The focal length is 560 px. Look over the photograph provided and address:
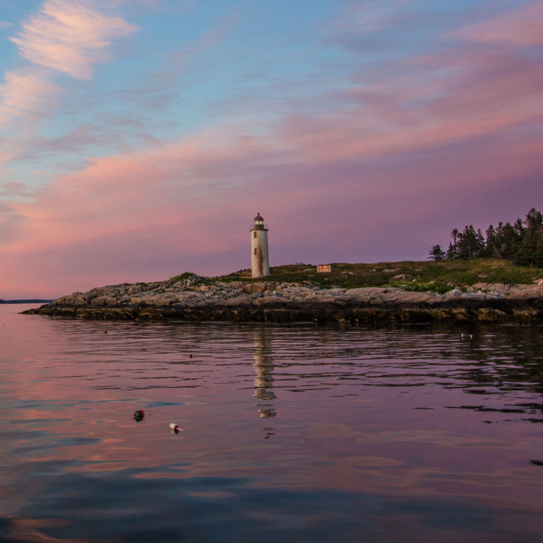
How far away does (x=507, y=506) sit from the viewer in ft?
23.7

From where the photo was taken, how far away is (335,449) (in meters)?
9.84

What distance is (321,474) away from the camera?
334 inches

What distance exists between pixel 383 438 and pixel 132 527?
5.39m

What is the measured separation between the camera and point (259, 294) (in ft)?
212

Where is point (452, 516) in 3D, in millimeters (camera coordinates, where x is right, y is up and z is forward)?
(2216, -3010, 6922)

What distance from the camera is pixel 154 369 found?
21.7m

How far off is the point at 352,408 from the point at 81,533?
26.3 feet

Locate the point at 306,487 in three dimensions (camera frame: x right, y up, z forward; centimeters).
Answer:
(49, -304, 795)

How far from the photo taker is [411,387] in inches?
641

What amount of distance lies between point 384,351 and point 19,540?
2176 centimetres

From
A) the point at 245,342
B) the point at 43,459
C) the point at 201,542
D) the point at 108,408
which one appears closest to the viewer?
the point at 201,542

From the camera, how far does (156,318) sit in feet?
198

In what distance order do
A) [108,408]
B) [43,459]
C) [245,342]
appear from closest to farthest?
[43,459]
[108,408]
[245,342]

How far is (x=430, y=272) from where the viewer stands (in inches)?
2958

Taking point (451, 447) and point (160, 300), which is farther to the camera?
point (160, 300)

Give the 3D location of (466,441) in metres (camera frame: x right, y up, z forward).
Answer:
(3.59, -3.12, 10.35)

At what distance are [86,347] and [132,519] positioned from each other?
25.5 m

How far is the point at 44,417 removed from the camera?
13.0 metres

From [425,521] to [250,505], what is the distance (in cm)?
220

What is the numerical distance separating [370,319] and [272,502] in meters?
43.2

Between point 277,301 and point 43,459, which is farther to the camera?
point 277,301

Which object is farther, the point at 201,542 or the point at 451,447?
the point at 451,447
